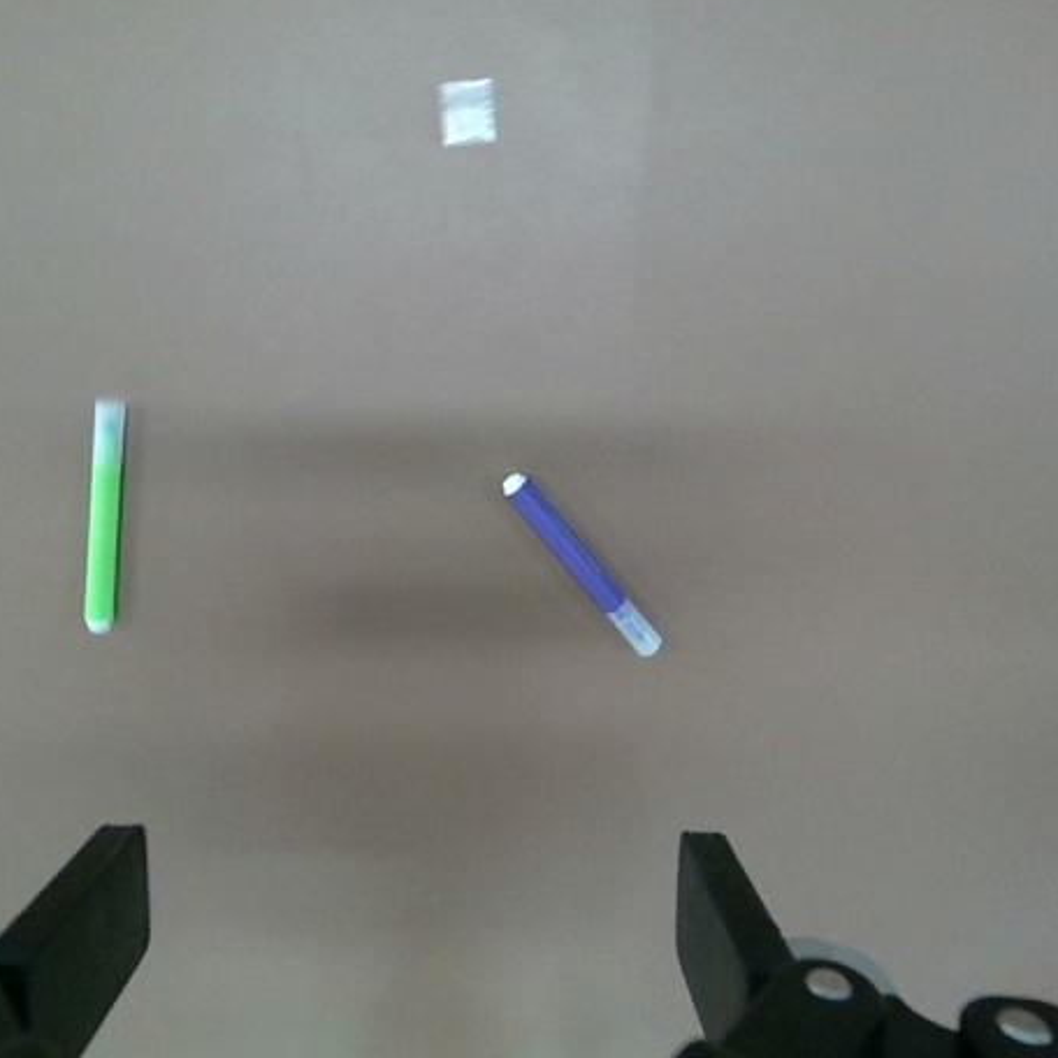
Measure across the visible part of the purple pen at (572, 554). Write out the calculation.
Real size ≈ 13.4 cm
Opposite edges: (509, 477), (654, 652)
Size in pixels = √((654 - 509)² + (652 - 477)²) = 227 px
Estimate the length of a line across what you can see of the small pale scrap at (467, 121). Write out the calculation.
Real size ≈ 3.0 cm
Opposite edges: (466, 82), (469, 145)
Size in pixels = √((469 - 466)² + (145 - 82)²) = 63 px
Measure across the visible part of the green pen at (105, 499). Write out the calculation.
Real size ≈ 13.5 cm
Opposite edges: (98, 634), (111, 400)
Size in pixels = √((111 - 98)² + (634 - 400)²) = 234 px
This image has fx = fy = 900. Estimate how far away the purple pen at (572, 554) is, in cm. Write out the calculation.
Distance from the camera = focal length · real size / size in pixels = 900 · 13.4 / 227 = 53.1 cm
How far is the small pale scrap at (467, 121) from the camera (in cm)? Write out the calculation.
Distance from the camera = focal length · real size / size in pixels = 900 · 3.0 / 63 = 42.9 cm
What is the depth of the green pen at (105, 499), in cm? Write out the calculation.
Distance from the camera = focal length · real size / size in pixels = 900 · 13.5 / 234 = 51.9 cm
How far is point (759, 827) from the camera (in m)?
0.558
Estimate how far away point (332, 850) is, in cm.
56.3
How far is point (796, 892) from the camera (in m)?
0.571
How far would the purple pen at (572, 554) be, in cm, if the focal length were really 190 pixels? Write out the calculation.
Distance from the camera = focal length · real size / size in pixels = 190 · 13.4 / 227 = 11.2 cm
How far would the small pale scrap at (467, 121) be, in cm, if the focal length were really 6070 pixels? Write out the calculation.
Distance from the camera = focal length · real size / size in pixels = 6070 · 3.0 / 63 = 289.0 cm
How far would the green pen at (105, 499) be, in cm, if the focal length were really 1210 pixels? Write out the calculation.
Distance from the camera = focal length · real size / size in pixels = 1210 · 13.5 / 234 = 69.8 cm
